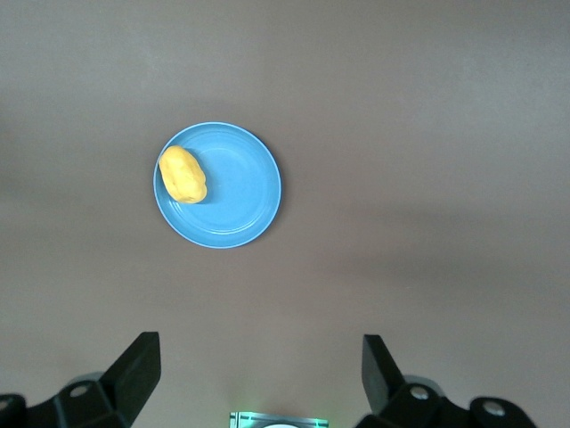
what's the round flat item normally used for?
Serving or holding food

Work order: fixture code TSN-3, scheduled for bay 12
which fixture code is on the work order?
TSN-3

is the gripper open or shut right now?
The gripper is open, with its two jaws well apart.

When you look at this photo, can you tell me which of the two, the spot at column 314, row 163 or the spot at column 201, row 337, is positioned farther away from the camera that took it?
spot at column 201, row 337

Could you work out the distance between the plate located at column 236, row 193 and the spot at column 506, row 132? Give it in inches. Roughly is fine.
17

Depth estimate for the spot at column 431, row 274, please. Give it in inches. Roughly is fine.
23

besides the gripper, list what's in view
A blue plate, a lumpy yellow item on it, and a teal-edged object at the bottom edge of the frame.

Estimate the true distance between the spot at column 166, row 35 and the point located at column 183, row 173. Give it in inches. Roughly is fine.
8

